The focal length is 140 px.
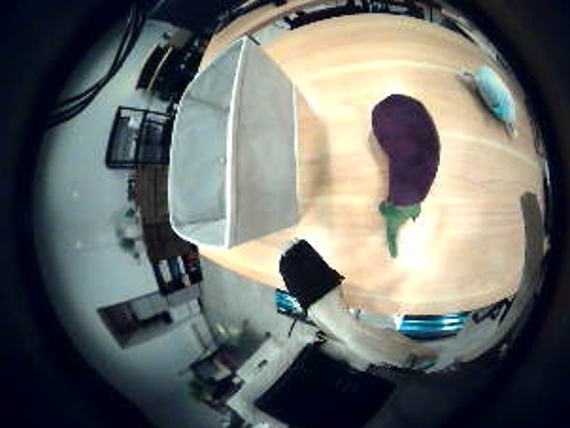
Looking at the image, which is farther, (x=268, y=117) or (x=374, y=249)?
(x=374, y=249)

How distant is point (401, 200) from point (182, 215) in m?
0.40

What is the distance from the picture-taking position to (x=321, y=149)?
24.1cm

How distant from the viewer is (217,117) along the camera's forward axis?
0.33 meters

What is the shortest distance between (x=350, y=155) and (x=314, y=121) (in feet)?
0.33

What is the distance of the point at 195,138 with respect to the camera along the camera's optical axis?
0.945 feet

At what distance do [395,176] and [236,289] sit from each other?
2070 mm

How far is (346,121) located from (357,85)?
0.273 feet

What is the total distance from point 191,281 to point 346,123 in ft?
9.77

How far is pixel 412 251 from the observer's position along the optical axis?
17.7cm

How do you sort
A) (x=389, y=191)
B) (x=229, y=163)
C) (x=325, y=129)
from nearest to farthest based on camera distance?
1. (x=229, y=163)
2. (x=389, y=191)
3. (x=325, y=129)

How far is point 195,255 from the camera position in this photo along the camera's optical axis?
225.5cm

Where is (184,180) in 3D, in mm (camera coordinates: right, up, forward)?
(-231, 75, 280)

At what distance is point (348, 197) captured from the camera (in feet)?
0.74

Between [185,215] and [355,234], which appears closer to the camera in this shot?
[355,234]

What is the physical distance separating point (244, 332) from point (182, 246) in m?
1.70

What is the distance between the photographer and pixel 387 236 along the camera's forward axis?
0.18 meters

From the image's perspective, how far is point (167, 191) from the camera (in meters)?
1.64

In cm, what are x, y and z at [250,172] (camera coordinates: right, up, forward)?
(-4.2, 4.9, 16.3)

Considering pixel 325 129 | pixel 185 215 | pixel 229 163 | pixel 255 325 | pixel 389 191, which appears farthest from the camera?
pixel 255 325

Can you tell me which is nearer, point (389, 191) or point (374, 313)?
point (389, 191)

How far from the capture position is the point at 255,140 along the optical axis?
16.6 centimetres

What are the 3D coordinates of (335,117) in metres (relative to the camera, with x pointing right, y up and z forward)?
(0.090, 0.175, 0.219)
